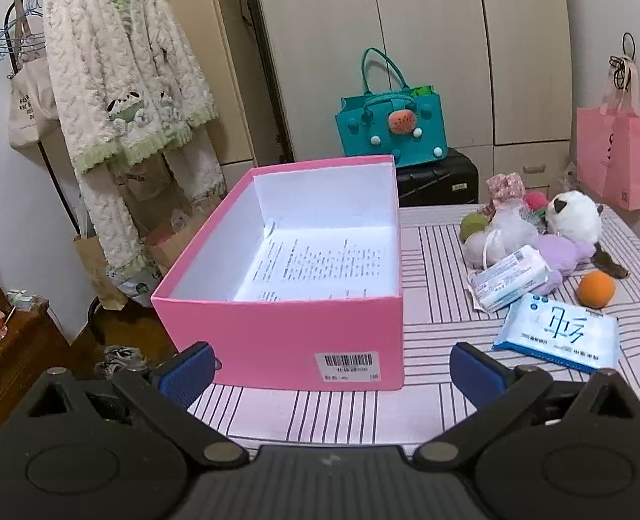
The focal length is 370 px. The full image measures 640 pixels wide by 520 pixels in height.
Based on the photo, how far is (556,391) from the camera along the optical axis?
7.5cm

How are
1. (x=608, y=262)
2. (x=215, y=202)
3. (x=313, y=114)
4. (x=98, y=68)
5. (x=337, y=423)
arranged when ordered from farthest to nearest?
(x=215, y=202), (x=313, y=114), (x=98, y=68), (x=608, y=262), (x=337, y=423)

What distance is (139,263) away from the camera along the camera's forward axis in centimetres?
95.9

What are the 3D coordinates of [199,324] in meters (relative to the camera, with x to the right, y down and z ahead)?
(-0.096, 0.051, 0.278)

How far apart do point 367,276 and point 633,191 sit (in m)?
0.84

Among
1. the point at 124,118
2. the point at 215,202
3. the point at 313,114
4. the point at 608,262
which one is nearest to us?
the point at 608,262

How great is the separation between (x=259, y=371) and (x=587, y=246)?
377mm

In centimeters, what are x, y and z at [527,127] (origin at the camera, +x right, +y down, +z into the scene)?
(72.1, -46.3, 107.8)

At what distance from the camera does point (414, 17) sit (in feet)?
2.98

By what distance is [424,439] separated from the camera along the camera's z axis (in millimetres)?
248

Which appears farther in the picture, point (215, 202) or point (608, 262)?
point (215, 202)

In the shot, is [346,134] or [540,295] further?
[346,134]

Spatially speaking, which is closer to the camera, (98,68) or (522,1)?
(98,68)

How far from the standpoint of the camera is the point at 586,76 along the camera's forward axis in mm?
887

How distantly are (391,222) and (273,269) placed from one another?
0.17m

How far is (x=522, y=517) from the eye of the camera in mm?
37

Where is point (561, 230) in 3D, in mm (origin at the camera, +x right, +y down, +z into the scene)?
(299, -36, 384)

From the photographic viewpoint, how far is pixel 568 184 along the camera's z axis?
3.544 ft

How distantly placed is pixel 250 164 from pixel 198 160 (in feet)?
0.65

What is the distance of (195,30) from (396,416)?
126.8 centimetres

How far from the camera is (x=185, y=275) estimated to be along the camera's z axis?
1.072 ft

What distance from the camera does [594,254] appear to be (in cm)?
35.7

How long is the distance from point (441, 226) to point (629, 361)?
0.31 m
